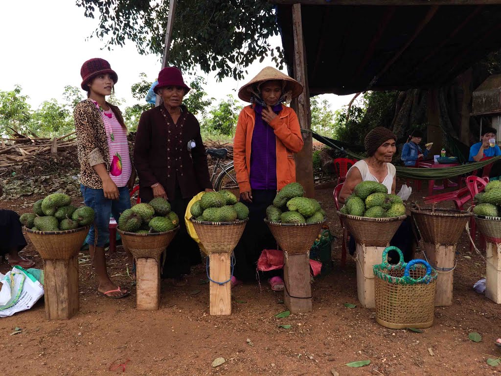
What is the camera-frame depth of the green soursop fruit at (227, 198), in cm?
295.5
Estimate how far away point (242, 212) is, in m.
2.861
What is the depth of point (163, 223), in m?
2.793
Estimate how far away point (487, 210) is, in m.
2.822
